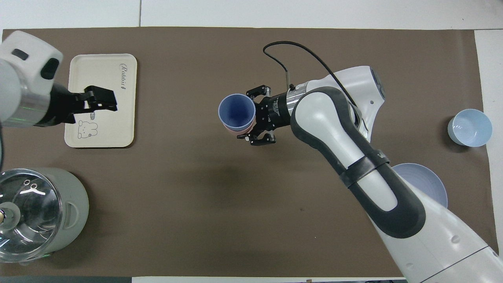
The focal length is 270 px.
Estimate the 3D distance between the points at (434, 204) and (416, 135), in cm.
58.9
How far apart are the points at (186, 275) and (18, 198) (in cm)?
53.5
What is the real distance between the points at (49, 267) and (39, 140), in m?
0.39
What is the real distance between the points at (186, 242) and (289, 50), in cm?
69.4
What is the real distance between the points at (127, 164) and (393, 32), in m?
0.97
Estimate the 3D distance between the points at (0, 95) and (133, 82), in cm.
57.7
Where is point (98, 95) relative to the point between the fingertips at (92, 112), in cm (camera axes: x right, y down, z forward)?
6.3, -1.9, -9.1
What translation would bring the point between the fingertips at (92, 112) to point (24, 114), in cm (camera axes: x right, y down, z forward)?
2.5, 2.5, -19.4
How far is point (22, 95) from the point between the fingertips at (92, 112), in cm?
21.2
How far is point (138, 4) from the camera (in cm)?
91.5
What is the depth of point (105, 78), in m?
0.88
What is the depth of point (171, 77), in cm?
88.2
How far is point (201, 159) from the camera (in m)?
0.85
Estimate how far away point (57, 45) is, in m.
0.90
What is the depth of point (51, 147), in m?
0.85
